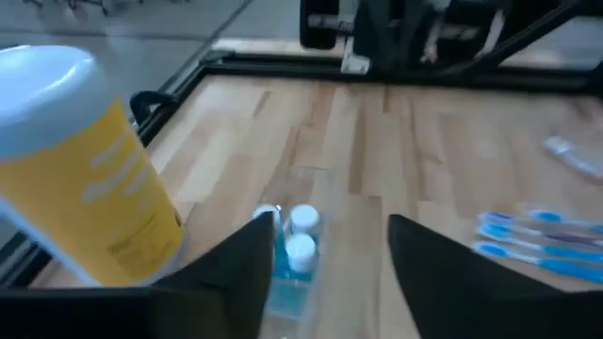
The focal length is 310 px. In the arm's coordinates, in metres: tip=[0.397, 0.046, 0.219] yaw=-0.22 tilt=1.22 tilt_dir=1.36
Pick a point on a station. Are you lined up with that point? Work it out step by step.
Station: pixel (294, 249)
Where the gripper would land, going straight down: below the image
Offset right in the image ~ -0.020 m
Offset up in the image ~ 0.068 m
Image right, in the arm's axes = (cos(yaw), sin(yaw)) = (cos(-0.22), sin(-0.22)) = (0.976, -0.218)
Image up, in the arm's axes = (-sin(yaw), cos(yaw)) = (0.218, 0.976)
Move = offset right * image right + offset up * image up = -0.020 * (0.976, -0.218) + 0.068 * (0.218, 0.976) = (-0.005, 0.071) m
Target = tip + move = (0.397, 0.046) + (-0.005, 0.071) = (0.392, 0.117) m
Length of the move = sqrt((-0.005)**2 + 0.071**2) = 0.071 m
Lined up (within 0.02 m)? 0.071 >= 0.02, so no
